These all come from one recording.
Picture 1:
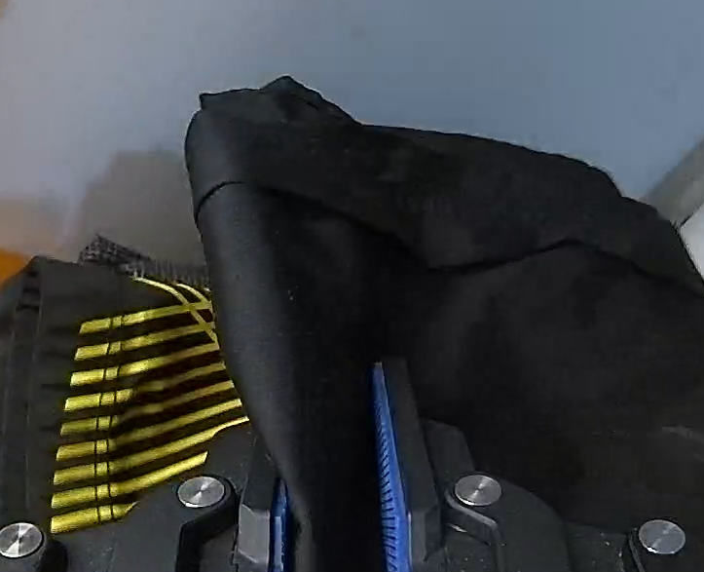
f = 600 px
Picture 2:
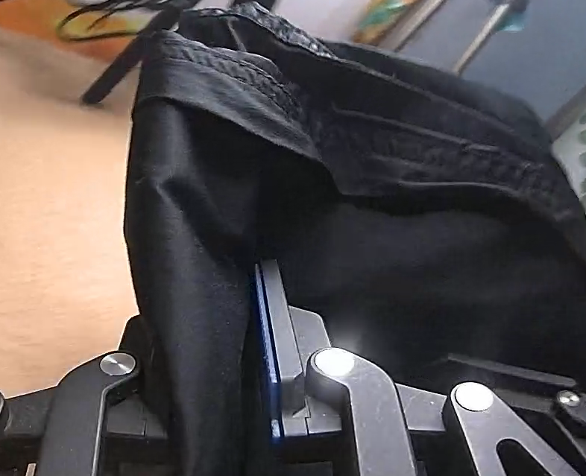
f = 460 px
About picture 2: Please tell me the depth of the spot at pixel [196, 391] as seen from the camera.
About 8.5 cm.

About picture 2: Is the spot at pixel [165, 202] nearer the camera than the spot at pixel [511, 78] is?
Yes.

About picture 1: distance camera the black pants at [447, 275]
About 15.9 cm.

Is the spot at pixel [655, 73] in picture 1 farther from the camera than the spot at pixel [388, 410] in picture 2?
Yes.

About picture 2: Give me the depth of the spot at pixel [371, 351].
About 13.2 cm.

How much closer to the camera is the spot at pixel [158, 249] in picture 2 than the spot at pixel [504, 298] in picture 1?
6.5 cm.

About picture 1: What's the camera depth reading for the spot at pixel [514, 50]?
About 25.4 cm.

